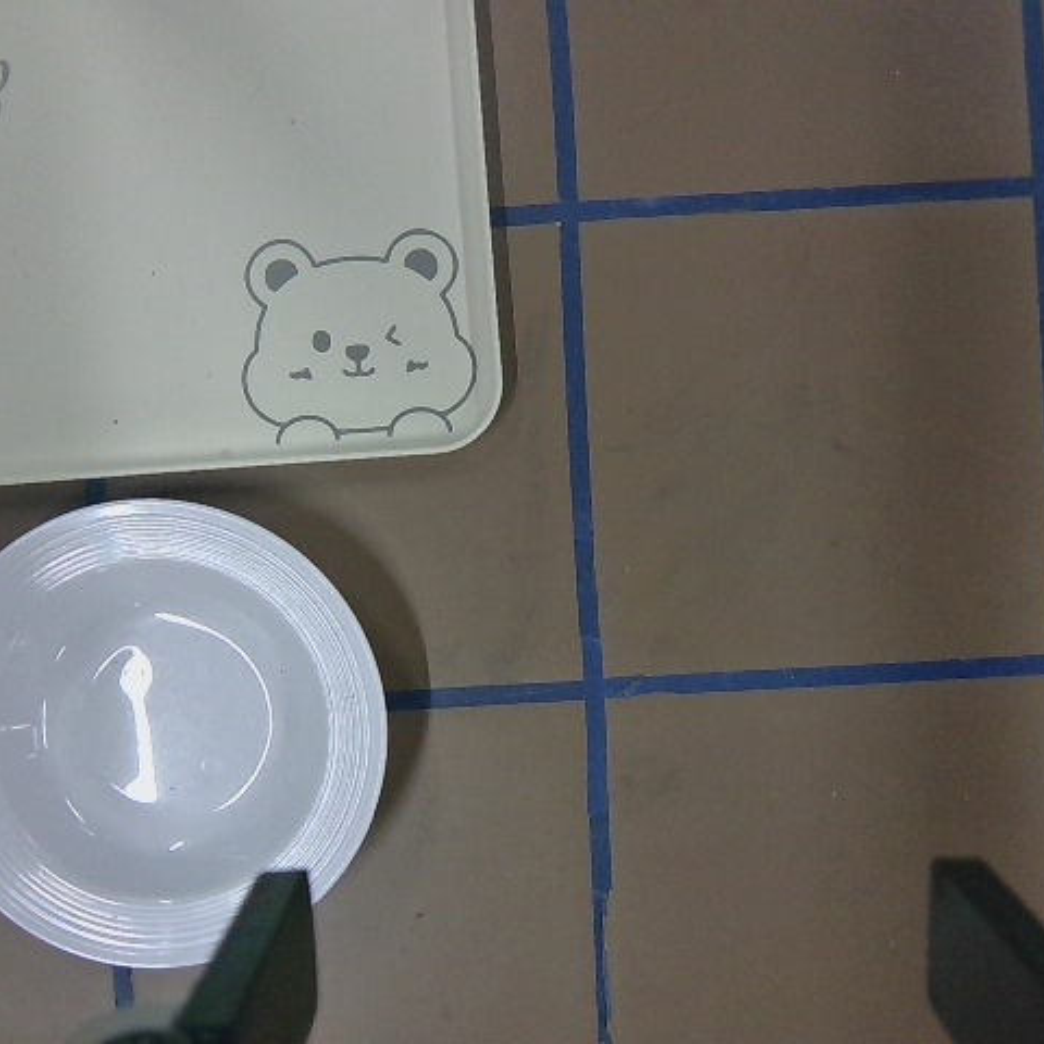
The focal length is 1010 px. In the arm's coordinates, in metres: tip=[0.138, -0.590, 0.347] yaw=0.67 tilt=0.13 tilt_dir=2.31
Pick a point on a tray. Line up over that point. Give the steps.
Tray: at (146, 242)
Spot straight below the gripper: (573, 665)
Error right in the image ≈ -0.208 m
Error up in the image ≈ 0.213 m
Image right, in the arm's axes = (cos(yaw), sin(yaw)) = (cos(0.67), sin(0.67)) = (0.784, 0.621)
Image up, in the arm's axes = (-sin(yaw), cos(yaw)) = (-0.621, 0.784)
Move = error right * image right + error up * image up = -0.208 * (0.784, 0.621) + 0.213 * (-0.621, 0.784) = (-0.295, 0.038) m
Goal = tip + move = (0.138, -0.590) + (-0.295, 0.038) = (-0.157, -0.552) m
Length of the move = sqrt((-0.295)^2 + 0.038^2) = 0.297 m
Lined up already (within 0.02 m)? 0.297 >= 0.02, so no
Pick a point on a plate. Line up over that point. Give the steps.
Plate: at (151, 731)
Spot straight below the gripper: (573, 665)
Error right in the image ≈ -0.212 m
Error up in the image ≈ -0.030 m
Image right, in the arm's axes = (cos(yaw), sin(yaw)) = (cos(0.67), sin(0.67)) = (0.784, 0.621)
Image up, in the arm's axes = (-sin(yaw), cos(yaw)) = (-0.621, 0.784)
Move = error right * image right + error up * image up = -0.212 * (0.784, 0.621) + (-0.030) * (-0.621, 0.784) = (-0.148, -0.155) m
Goal = tip + move = (0.138, -0.590) + (-0.148, -0.155) = (-0.010, -0.745) m
Length of the move = sqrt((-0.148)^2 + (-0.155)^2) = 0.214 m
Lined up already (within 0.02 m)? 0.214 >= 0.02, so no
